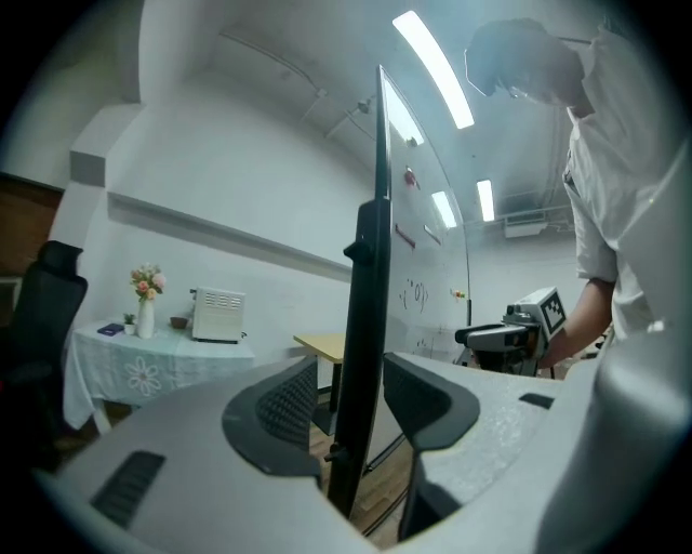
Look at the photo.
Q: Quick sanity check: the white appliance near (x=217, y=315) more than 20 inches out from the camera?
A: Yes
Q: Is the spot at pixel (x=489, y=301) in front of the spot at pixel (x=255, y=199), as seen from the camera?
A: No
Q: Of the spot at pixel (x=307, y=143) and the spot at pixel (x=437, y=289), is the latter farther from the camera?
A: No
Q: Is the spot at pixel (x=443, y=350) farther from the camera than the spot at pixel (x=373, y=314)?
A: Yes
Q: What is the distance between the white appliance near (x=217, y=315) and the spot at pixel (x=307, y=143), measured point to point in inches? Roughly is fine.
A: 86 inches
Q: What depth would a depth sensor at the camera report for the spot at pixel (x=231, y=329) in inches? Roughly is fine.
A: 44 inches
